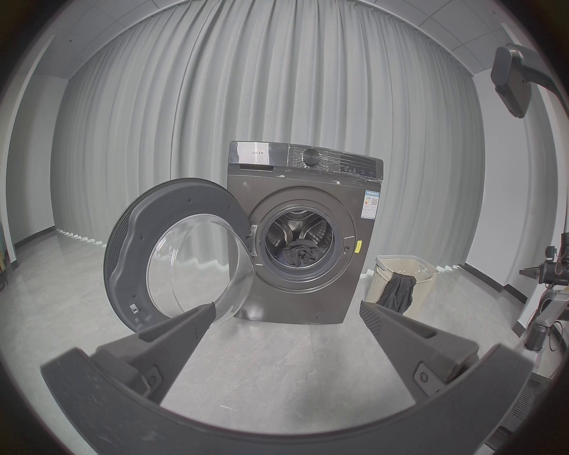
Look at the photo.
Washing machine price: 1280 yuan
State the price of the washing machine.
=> 1280 yuan
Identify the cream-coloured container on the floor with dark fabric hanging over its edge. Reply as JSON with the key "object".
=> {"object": "laundry basket"}
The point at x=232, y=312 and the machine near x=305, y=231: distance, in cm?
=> Around 59.8 centimeters.
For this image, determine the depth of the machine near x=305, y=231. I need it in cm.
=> Around 88.7 centimeters.
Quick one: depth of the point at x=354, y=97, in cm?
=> Around 89.2 centimeters.
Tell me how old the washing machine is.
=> Can't tell from the photo.
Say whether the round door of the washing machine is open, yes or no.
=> Yes, it's open.
